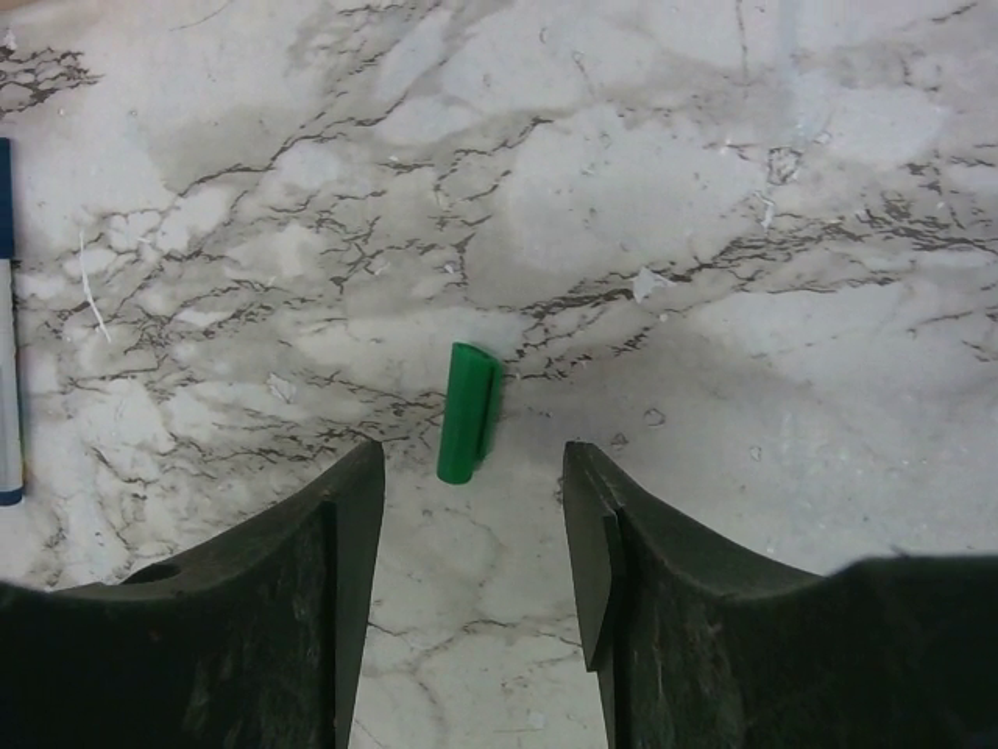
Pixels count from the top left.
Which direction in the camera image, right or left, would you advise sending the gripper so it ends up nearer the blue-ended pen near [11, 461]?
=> left
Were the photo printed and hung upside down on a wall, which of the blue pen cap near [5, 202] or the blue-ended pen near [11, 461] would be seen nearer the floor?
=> the blue pen cap
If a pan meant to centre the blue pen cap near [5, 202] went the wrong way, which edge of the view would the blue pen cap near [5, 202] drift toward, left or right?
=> left
